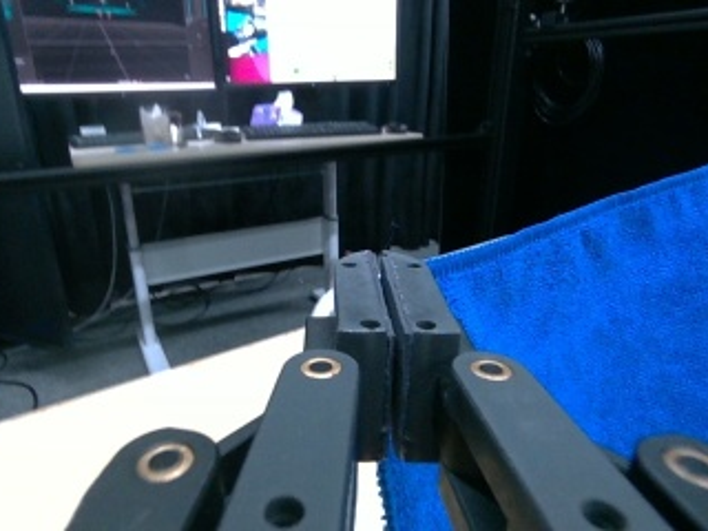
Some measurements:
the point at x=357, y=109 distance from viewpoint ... 2.235 m
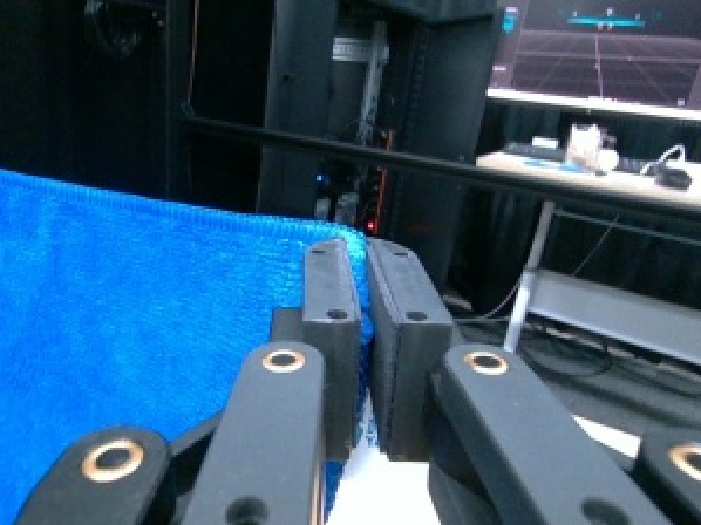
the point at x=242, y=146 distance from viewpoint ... 1.627 m
